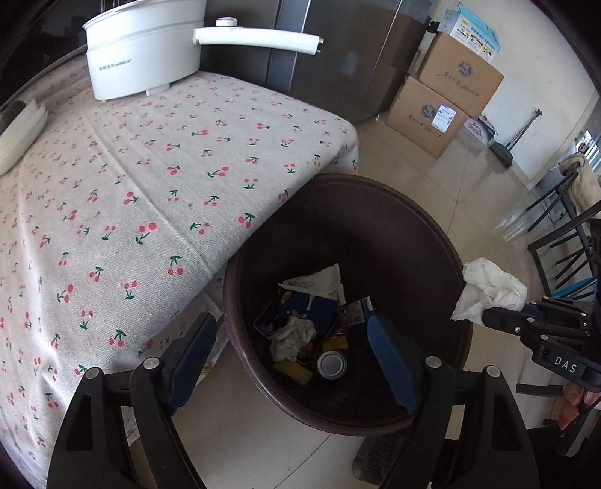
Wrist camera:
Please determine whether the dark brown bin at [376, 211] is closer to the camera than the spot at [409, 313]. Yes.
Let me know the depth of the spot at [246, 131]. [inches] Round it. I'd say 9 in.
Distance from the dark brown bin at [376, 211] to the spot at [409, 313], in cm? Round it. My estimate is 16 cm.
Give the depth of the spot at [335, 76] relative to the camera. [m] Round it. That's 0.48 m.
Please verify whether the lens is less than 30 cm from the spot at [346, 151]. Yes.
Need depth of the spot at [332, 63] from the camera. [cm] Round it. It's 42 cm away.
